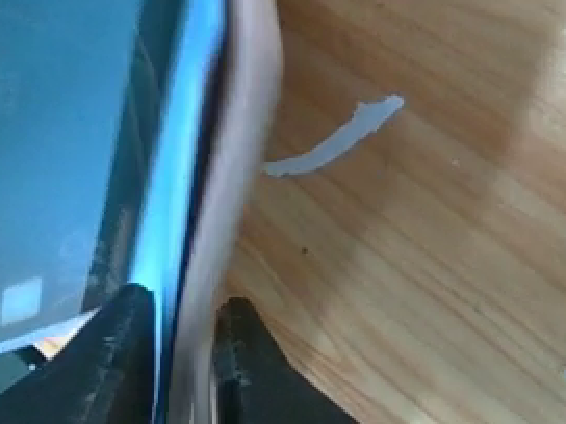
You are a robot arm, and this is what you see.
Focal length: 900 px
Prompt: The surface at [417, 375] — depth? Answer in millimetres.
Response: 155 mm

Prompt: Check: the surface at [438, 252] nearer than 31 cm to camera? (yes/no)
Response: yes

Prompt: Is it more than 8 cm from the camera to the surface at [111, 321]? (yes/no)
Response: yes

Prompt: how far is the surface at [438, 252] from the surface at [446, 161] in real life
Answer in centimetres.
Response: 1.6 cm

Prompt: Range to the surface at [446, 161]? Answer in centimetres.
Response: 13.7 cm

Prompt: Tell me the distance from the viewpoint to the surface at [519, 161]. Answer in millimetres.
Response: 129 mm

